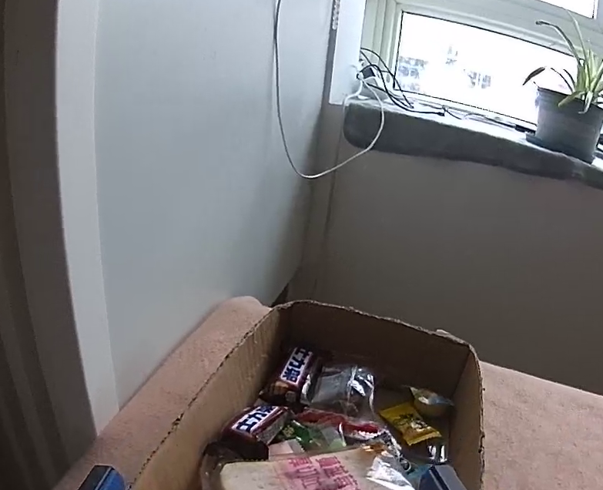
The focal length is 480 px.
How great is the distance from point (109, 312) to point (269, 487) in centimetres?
16.3

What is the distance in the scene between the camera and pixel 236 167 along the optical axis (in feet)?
1.633

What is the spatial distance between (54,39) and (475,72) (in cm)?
147.5

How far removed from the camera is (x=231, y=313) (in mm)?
476

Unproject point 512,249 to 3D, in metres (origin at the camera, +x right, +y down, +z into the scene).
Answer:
(0.379, -0.006, 0.798)

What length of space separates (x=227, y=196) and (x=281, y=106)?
180mm

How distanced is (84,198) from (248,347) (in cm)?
15.6

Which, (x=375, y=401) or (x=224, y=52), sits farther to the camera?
(x=224, y=52)

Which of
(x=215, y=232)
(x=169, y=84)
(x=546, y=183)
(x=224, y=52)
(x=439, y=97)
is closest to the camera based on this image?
(x=169, y=84)

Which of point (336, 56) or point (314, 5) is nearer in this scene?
point (314, 5)

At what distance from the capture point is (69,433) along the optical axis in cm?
30.0

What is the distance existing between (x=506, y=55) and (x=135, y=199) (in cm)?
144.3

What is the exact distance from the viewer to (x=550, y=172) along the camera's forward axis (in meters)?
0.741

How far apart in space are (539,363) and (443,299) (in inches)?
9.58

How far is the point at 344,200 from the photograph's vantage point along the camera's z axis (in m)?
0.864

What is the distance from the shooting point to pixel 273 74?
1.786ft

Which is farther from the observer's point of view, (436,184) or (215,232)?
(436,184)

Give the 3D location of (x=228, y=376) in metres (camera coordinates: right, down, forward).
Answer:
(-0.048, 0.086, 0.301)

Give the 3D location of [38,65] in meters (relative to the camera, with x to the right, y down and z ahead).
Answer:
(-0.127, -0.097, 0.201)

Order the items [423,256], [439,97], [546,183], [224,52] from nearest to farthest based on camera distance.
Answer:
1. [224,52]
2. [546,183]
3. [423,256]
4. [439,97]

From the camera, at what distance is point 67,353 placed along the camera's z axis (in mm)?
267

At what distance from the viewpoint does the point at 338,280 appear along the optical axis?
91.5 cm

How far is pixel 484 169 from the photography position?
0.775 meters
